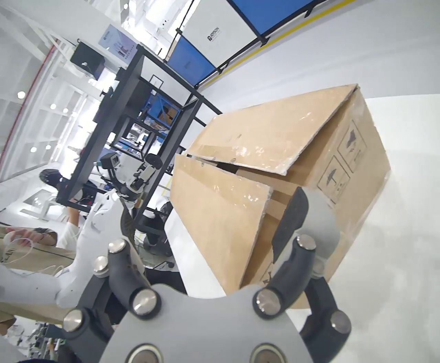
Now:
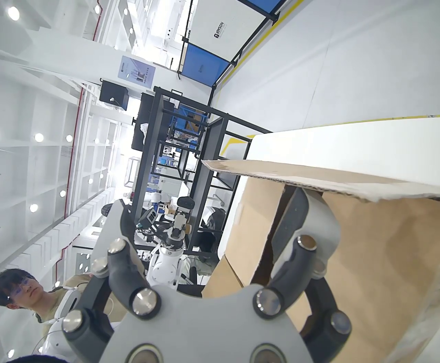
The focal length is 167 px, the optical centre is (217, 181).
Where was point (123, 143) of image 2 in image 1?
[84, 117]
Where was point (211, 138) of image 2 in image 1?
[181, 122]
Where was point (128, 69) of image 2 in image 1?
[112, 40]
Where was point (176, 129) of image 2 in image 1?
[149, 116]
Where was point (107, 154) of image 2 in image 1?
[61, 124]
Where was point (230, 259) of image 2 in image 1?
[176, 201]
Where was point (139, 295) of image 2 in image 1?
on the gripper
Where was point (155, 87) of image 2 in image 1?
[139, 47]
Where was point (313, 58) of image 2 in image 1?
[287, 82]
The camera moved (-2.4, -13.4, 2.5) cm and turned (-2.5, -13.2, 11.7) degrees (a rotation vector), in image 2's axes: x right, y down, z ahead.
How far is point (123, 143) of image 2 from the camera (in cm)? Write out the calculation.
In image 1: (84, 117)
Lens distortion: too large to triangulate
Depth ≈ 488.6 cm
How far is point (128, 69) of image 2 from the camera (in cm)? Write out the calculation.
In image 1: (112, 40)
Lens distortion: too large to triangulate
Depth ≈ 287.8 cm
